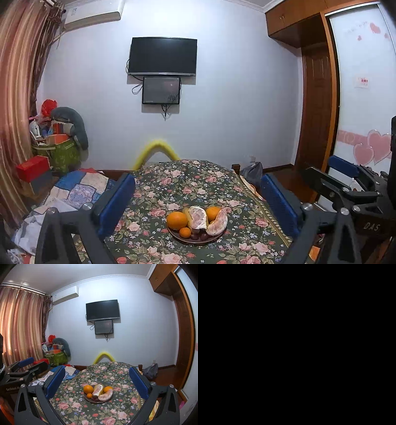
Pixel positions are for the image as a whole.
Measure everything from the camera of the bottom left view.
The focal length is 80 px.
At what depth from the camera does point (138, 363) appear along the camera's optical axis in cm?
157.5

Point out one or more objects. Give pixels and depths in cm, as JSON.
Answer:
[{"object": "grey bag", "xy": [150, 371], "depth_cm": 119.6}]

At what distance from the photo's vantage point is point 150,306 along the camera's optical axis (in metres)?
1.28

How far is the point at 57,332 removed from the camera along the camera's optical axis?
1.93 meters

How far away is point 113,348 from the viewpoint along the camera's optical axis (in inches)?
65.14

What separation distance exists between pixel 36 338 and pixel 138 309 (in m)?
2.52

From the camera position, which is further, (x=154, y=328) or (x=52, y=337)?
(x=52, y=337)

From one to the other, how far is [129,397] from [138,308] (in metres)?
1.69

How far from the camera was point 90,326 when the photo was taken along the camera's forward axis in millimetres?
1701

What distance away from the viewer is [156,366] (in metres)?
1.23

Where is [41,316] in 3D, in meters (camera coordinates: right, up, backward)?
(-1.568, 0.841, -1.634)

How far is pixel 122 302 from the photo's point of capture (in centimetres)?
143.3

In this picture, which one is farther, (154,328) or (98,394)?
(154,328)

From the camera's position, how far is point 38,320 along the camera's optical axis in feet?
5.02

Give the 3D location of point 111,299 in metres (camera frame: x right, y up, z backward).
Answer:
(0.321, 1.000, -1.425)

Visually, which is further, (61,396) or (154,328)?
(154,328)

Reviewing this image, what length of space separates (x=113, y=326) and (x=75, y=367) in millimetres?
1118

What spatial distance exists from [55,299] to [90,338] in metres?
1.58
